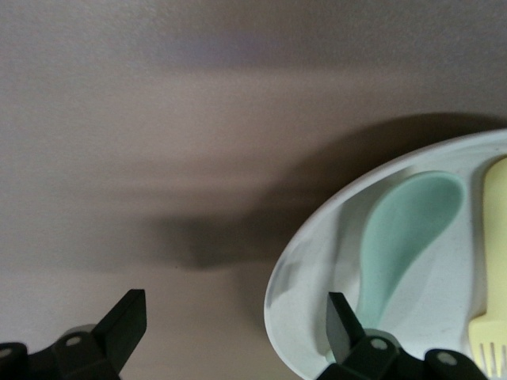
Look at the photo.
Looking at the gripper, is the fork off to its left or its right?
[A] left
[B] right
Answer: B
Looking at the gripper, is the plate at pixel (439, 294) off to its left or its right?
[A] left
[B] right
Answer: B
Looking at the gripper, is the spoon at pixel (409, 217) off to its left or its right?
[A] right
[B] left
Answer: A
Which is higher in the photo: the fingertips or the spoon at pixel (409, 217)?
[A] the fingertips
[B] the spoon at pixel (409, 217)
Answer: B
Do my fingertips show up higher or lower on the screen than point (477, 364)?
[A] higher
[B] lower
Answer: A
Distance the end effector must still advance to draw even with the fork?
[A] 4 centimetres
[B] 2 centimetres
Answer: B
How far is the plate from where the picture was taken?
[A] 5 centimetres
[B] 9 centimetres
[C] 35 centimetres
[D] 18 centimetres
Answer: D
